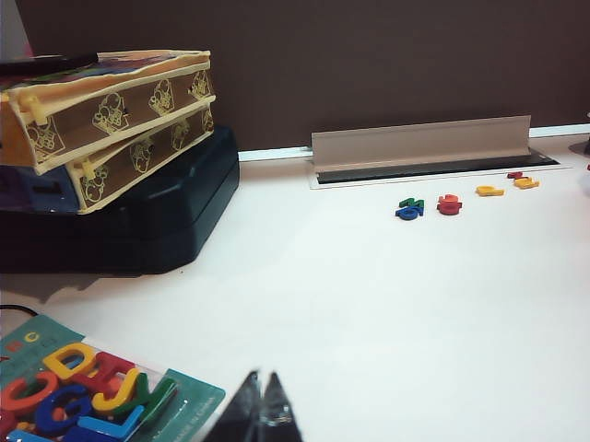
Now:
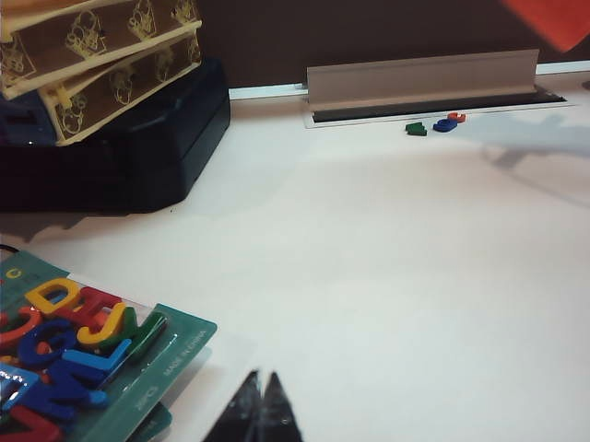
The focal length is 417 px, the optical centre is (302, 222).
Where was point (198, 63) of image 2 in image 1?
[211, 131]
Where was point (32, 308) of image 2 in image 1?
[49, 372]
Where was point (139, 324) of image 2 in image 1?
[151, 390]
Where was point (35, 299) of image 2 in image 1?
[52, 364]
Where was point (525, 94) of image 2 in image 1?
[520, 156]
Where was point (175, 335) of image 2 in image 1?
[185, 402]
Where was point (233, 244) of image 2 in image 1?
[241, 306]
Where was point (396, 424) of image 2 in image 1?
out of view
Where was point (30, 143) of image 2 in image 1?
[52, 210]
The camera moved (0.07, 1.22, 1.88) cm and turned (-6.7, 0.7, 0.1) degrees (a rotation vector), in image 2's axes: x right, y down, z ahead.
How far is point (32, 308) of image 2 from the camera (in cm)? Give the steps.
Same point in image 1: (49, 372)
Lens distortion: small
Corrected for the turn = (49, 372) rotated by (6.7, -0.7, -0.1) degrees = (51, 320)
Shift in x = 51 − 32 = 19 px
Pixels from centre = 51 − 302 = -251 px
Depth = (focal length × move right − pixels from centre × move ahead) / shift = (417 × 0.07 − (-251) × 1.88) / 19 = (29.19 − (-471.88)) / 19 = 501.07 / 19 = 26.4 cm
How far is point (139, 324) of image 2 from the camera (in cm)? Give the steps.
Same point in image 1: (151, 390)
Lens distortion: small
Corrected for the turn = (151, 390) rotated by (6.7, -0.7, -0.1) degrees = (151, 336)
Shift in x = 151 − 139 = 12 px
Pixels from centre = 151 − 302 = -151 px
Depth = (focal length × move right − pixels from centre × move ahead) / shift = (417 × 0.07 − (-151) × 1.88) / 12 = (29.19 − (-283.88)) / 12 = 313.07 / 12 = 26.1 cm
